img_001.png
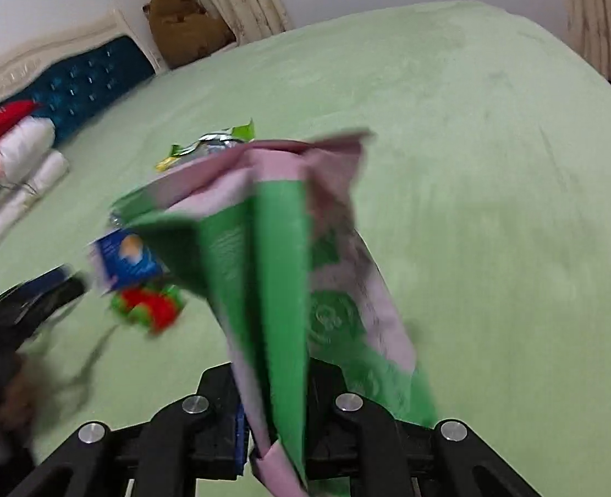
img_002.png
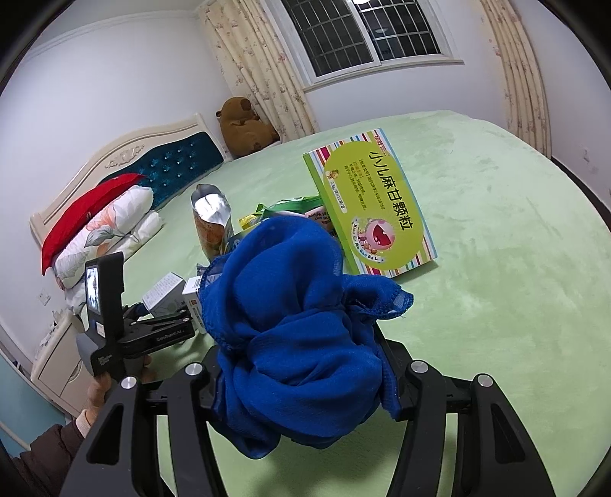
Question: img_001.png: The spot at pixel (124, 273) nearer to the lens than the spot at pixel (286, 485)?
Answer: No

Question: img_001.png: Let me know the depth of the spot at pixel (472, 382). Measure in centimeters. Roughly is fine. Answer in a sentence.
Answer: The spot at pixel (472, 382) appears at a camera distance of 16 cm.

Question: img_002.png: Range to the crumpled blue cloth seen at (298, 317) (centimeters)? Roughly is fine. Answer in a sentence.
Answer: The z-distance from the camera to the crumpled blue cloth seen at (298, 317) is 8 cm.

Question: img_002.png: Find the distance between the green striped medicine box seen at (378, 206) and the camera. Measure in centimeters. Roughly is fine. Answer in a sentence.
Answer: The green striped medicine box seen at (378, 206) sits 20 cm from the camera.

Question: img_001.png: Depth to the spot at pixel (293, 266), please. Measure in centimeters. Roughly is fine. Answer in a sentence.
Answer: The z-distance from the camera to the spot at pixel (293, 266) is 7 cm.

